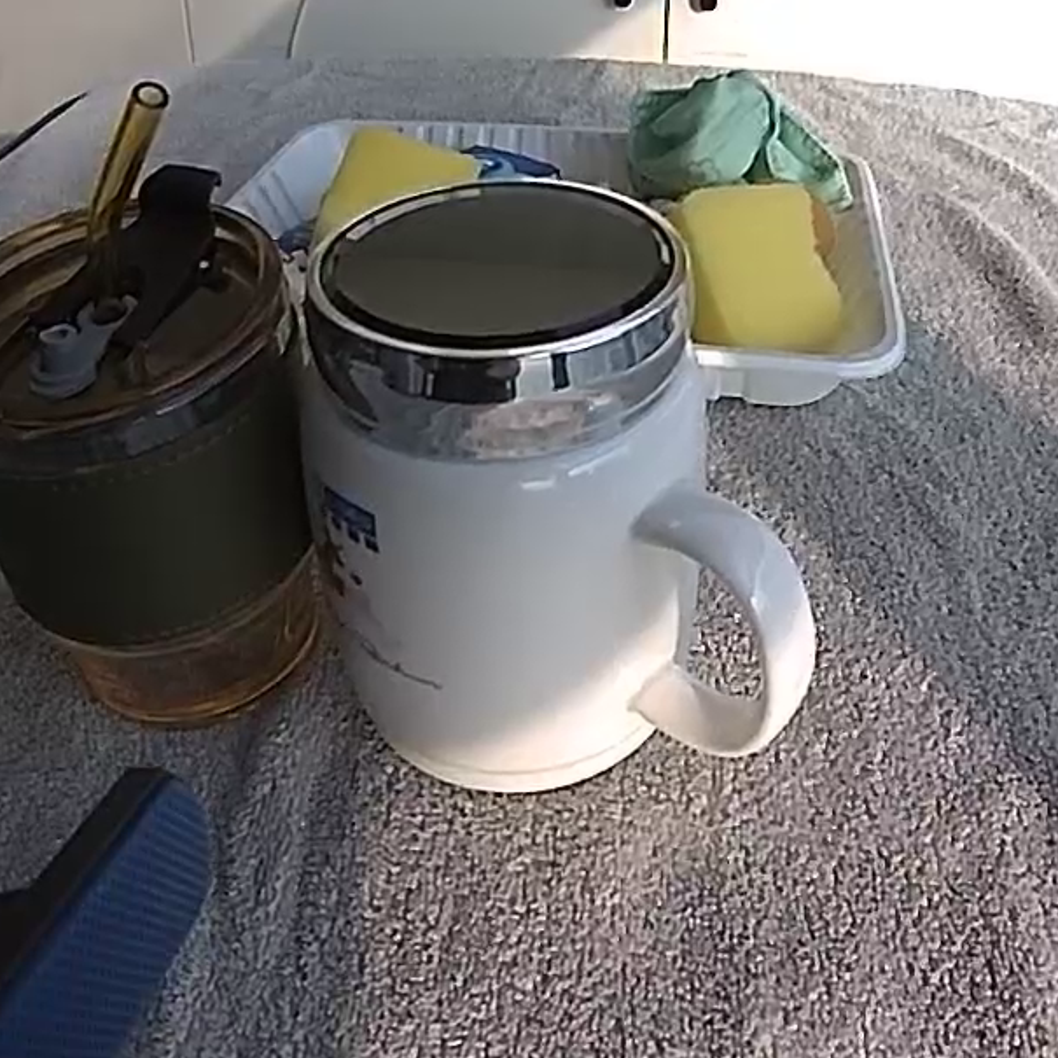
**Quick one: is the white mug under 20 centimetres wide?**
Yes.

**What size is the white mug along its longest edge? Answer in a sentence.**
The longest visible dimension of the white mug is 13.5 centimetres.

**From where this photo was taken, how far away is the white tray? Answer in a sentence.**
The z-distance from the camera to the white tray is 46.4 centimetres.

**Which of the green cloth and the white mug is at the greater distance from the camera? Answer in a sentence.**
Ranking the green cloth and the white mug by depth, the farther comes out as the green cloth.

